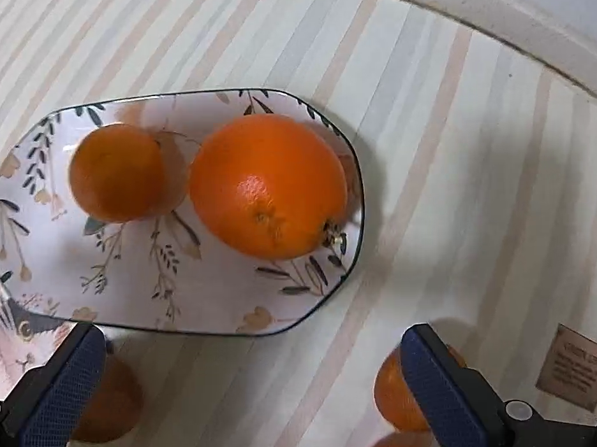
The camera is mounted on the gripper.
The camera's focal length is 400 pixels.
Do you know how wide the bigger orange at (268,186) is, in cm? 8.0 cm.
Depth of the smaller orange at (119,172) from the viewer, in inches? 8.8 in.
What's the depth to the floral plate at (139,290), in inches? 10.0 in.
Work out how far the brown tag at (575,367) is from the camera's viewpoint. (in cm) 20.2 cm.
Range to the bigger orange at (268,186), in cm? 18.3 cm.
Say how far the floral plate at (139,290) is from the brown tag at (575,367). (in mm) 325 mm.
